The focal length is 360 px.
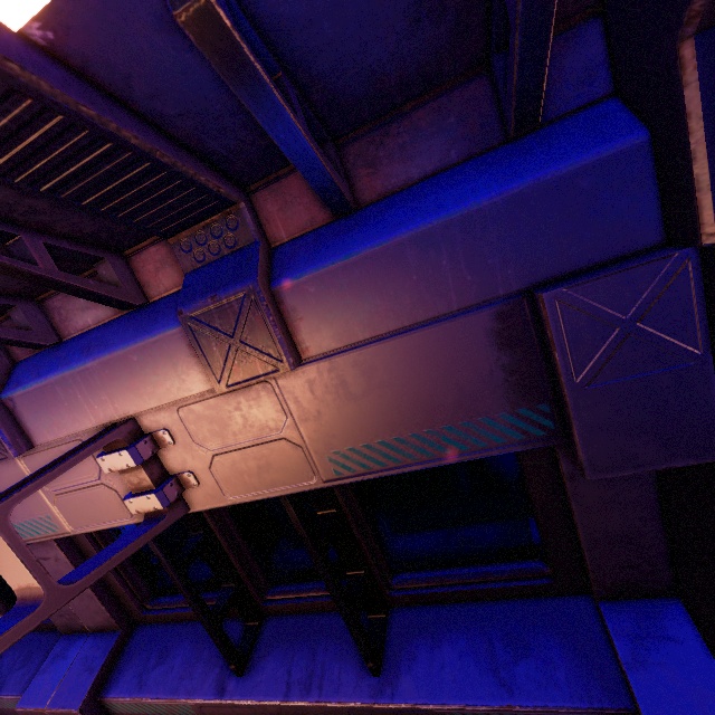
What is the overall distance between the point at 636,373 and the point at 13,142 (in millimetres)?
1892

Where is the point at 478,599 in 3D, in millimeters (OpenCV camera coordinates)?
(860, 1717, 2537)

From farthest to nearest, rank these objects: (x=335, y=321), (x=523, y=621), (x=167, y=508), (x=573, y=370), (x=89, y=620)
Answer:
(x=89, y=620)
(x=523, y=621)
(x=167, y=508)
(x=335, y=321)
(x=573, y=370)

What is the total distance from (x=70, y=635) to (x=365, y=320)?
480cm

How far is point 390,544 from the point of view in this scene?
2768mm

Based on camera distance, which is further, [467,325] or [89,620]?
[89,620]

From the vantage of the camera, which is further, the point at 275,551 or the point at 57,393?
the point at 275,551

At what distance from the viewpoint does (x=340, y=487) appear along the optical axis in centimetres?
254

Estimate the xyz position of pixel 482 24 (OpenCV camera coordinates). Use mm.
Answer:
(365, -977, 1048)

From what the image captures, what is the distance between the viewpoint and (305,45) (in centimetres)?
96

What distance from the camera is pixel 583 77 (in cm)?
117

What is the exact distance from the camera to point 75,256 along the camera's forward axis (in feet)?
5.14

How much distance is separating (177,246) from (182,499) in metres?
1.38

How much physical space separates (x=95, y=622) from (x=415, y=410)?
4.18 meters

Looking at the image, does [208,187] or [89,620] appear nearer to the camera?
[208,187]

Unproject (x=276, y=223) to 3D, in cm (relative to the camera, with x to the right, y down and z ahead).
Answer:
(-35, -57, 154)

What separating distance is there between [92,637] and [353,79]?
201 inches

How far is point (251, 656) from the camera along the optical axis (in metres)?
2.89

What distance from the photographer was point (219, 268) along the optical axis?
151 centimetres

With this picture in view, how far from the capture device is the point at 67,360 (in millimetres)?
1896

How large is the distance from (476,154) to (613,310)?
0.72 meters

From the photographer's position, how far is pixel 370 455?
65.6 inches

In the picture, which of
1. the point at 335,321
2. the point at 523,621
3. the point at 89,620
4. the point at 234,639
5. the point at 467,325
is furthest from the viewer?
the point at 89,620
